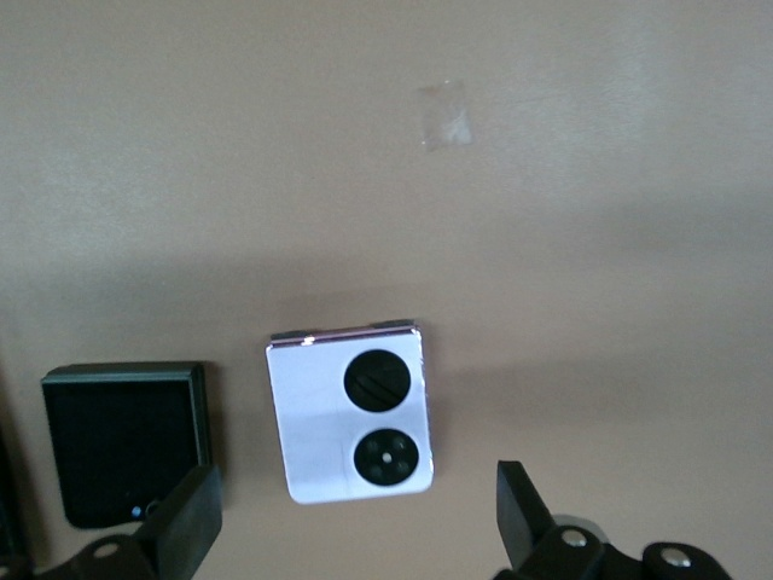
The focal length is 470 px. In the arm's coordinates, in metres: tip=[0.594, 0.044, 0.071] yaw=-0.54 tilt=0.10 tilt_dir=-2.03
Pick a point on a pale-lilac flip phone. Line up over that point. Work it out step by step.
Pale-lilac flip phone: at (350, 412)
Going straight down, the gripper lands at: (368, 397)
Offset right in the picture ≈ -0.009 m
Offset up in the picture ≈ -0.008 m
Picture right, in the arm's axes = (cos(yaw), sin(yaw)) = (cos(-0.54), sin(-0.54)) = (0.858, -0.514)
Picture up, in the arm's axes = (-sin(yaw), cos(yaw)) = (0.514, 0.858)
Move = offset right × picture right + offset up × picture up = -0.009 × (0.858, -0.514) + (-0.008) × (0.514, 0.858) = (-0.012, -0.002) m
Goal = tip + move = (0.594, 0.044) + (-0.012, -0.002) = (0.582, 0.042) m
Length of the move = √((-0.012)² + (-0.002)²) = 0.012 m
Lined up to begin with (within 0.02 m)? 0.012 < 0.02, so yes
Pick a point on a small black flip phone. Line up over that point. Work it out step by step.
Small black flip phone: at (122, 442)
Going straight down, the gripper lands at: (368, 397)
Offset right in the picture ≈ -0.123 m
Offset up in the picture ≈ -0.021 m
Picture right, in the arm's axes = (cos(yaw), sin(yaw)) = (cos(-0.54), sin(-0.54)) = (0.858, -0.514)
Picture up, in the arm's axes = (-sin(yaw), cos(yaw)) = (0.514, 0.858)
Move = offset right × picture right + offset up × picture up = -0.123 × (0.858, -0.514) + (-0.021) × (0.514, 0.858) = (-0.116, 0.045) m
Goal = tip + move = (0.594, 0.044) + (-0.116, 0.045) = (0.478, 0.089) m
Length of the move = √((-0.116)² + 0.045²) = 0.124 m
Lined up to begin with (within 0.02 m)? 0.124 ≥ 0.02, so no
